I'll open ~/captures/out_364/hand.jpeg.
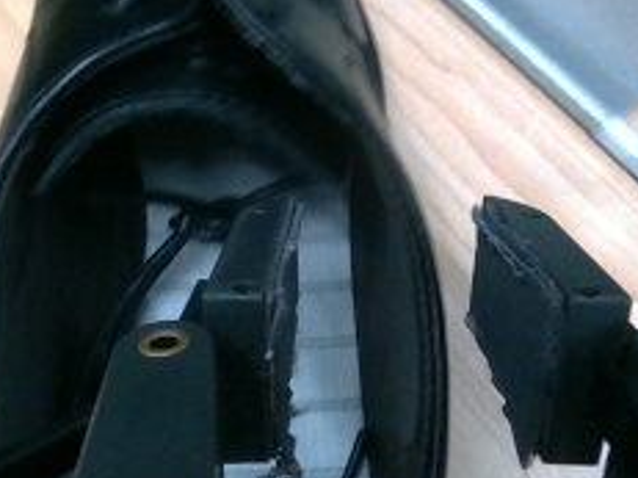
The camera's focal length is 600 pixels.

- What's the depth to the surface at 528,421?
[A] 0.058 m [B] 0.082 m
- [B]
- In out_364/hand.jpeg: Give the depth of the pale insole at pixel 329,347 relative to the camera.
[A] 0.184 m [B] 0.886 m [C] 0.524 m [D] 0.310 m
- [A]
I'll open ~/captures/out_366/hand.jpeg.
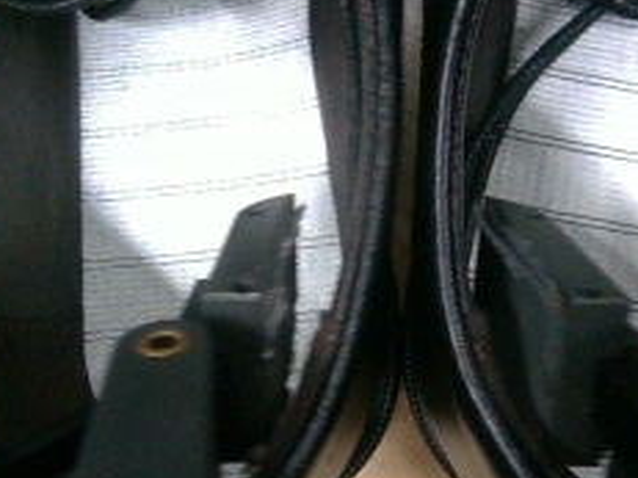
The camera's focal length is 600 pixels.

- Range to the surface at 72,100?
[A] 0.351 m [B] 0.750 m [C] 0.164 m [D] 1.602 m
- [C]
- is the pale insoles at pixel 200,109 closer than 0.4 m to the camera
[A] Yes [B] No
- [A]
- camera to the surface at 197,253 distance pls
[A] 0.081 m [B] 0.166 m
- [B]
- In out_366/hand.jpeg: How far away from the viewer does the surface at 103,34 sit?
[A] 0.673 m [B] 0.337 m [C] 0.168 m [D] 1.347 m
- [C]
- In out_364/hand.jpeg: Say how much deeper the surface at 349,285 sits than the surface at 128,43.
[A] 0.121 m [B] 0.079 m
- [B]
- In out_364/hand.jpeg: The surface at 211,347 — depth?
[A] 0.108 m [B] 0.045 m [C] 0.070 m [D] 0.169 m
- [C]
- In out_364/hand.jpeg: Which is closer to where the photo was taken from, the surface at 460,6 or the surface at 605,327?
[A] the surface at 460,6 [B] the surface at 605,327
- [B]
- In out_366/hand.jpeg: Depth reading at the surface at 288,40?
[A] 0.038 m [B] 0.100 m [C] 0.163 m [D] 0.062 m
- [C]
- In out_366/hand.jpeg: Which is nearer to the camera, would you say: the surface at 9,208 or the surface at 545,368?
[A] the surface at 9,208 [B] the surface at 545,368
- [B]
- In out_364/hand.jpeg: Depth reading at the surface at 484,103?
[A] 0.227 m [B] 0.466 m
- [A]
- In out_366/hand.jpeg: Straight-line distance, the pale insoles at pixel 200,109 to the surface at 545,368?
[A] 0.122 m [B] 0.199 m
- [A]
